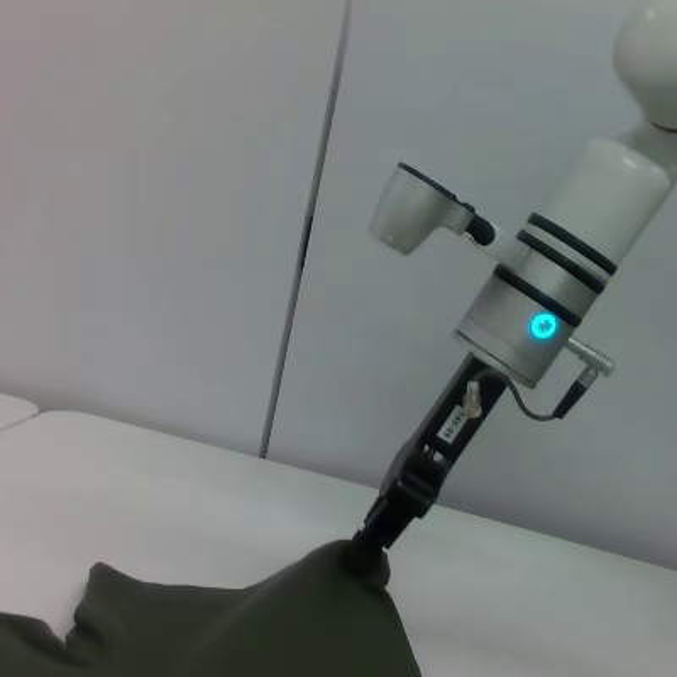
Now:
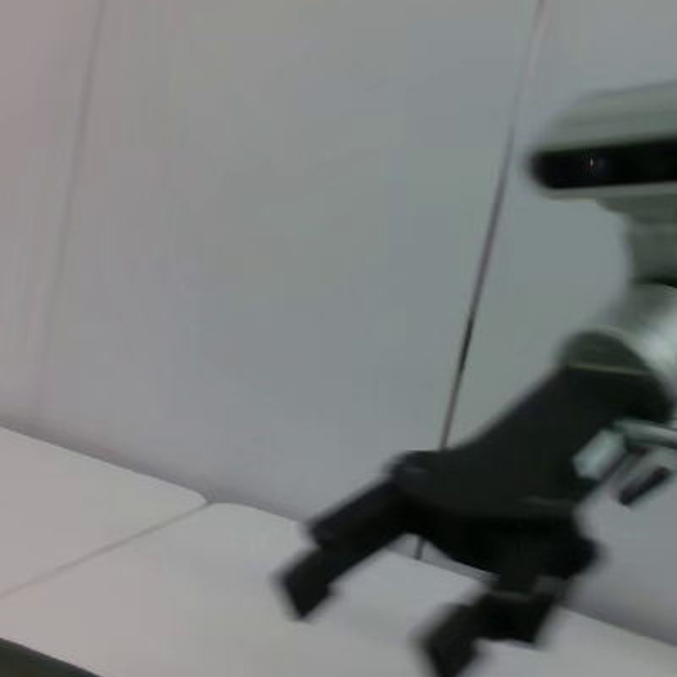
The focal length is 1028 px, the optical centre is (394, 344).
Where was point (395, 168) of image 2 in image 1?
[225, 55]
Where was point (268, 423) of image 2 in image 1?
[103, 327]
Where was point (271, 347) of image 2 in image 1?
[102, 248]
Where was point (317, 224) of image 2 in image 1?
[145, 115]
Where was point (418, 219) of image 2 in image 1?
[252, 110]
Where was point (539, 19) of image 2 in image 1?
out of view
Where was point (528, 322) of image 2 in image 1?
[368, 216]
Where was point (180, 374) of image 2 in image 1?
[4, 279]
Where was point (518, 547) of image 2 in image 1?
moved
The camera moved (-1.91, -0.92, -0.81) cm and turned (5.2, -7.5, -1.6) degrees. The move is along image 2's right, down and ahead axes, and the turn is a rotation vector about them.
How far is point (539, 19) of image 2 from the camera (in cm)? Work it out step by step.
Same point in image 1: out of view, so can't triangulate
Estimated depth ≈ 79.8 cm
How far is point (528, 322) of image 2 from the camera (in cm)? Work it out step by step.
Same point in image 1: (368, 216)
Lens distortion: small
Without the rotation = (368, 216) rotated by (-5.2, 7.5, 1.6) degrees = (505, 311)
Parallax in x = 505 − 528 = -23 px
Pixels from centre = 505 − 394 = 111 px
Depth = (focal length × move right − pixels from centre × move ahead) ÷ parallax = (1028 × (-1.91) − 111 × (-0.81)) ÷ (-23) = (-1963.48 − (-89.91)) ÷ (-23) = -1873.57 ÷ (-23) = 81.5 cm
